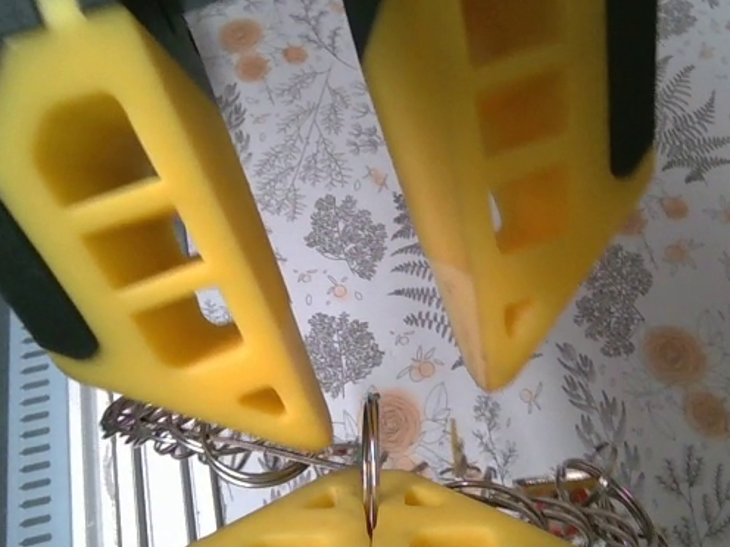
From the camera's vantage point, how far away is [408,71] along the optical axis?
7.5cm

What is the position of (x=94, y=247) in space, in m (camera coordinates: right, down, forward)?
(-0.030, -0.003, 0.064)

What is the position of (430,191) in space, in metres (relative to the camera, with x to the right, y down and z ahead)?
(0.010, -0.012, 0.085)

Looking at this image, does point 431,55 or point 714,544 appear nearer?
point 431,55

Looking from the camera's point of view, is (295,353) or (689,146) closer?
(295,353)

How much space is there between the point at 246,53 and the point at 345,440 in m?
0.340

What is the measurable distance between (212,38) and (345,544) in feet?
1.707

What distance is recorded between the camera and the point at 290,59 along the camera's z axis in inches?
19.56

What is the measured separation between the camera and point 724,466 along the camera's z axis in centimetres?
35.4

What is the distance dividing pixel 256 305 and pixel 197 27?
51.9 centimetres

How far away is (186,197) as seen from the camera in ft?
0.204

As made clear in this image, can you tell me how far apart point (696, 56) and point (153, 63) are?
1.817 ft

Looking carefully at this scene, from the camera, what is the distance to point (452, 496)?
80 millimetres

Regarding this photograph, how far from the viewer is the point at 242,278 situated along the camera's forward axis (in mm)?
68

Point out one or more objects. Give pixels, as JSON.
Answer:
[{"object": "thin silver ring", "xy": [370, 435]}, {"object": "wire rings", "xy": [203, 444]}]

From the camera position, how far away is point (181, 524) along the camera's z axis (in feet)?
1.132

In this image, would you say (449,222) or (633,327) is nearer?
(449,222)

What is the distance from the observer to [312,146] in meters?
0.459
